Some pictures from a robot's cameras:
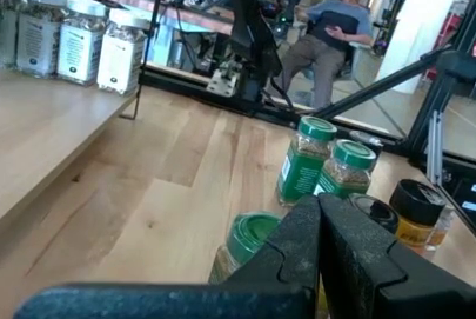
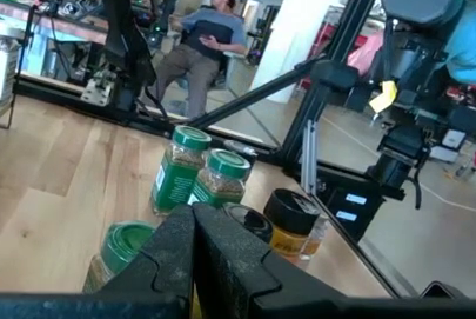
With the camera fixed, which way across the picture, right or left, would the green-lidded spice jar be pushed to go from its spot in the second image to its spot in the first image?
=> Right
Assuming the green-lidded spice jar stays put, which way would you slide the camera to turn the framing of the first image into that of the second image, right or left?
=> Right
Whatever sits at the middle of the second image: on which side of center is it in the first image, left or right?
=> Right
